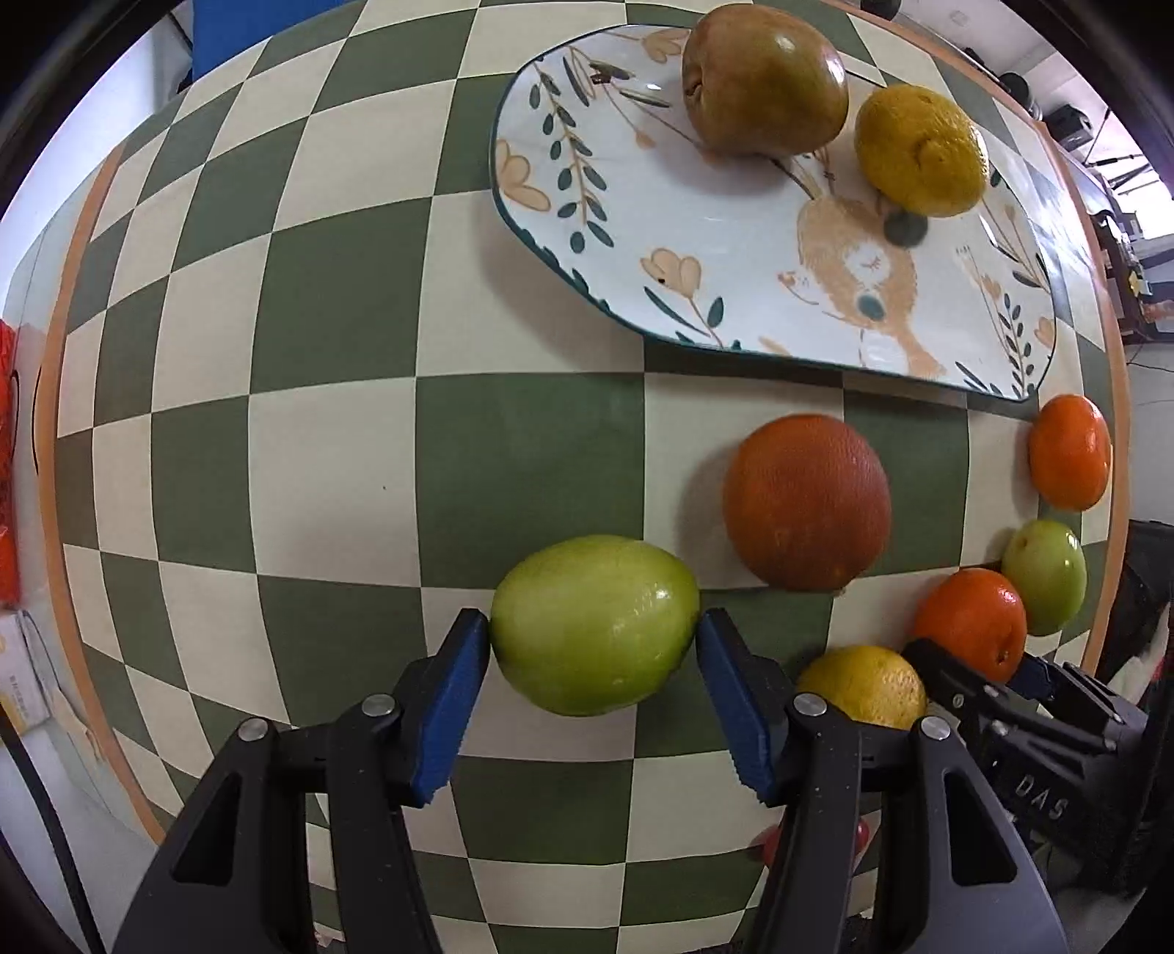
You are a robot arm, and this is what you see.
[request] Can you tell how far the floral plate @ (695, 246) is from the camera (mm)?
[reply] approx. 137 millimeters
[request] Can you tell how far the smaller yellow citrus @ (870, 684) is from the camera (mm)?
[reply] approx. 121 millimeters
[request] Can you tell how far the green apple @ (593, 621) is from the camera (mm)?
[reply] approx. 101 millimeters
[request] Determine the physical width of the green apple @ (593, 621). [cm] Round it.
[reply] approx. 6 centimeters
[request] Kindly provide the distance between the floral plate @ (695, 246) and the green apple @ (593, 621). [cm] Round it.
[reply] approx. 13 centimeters
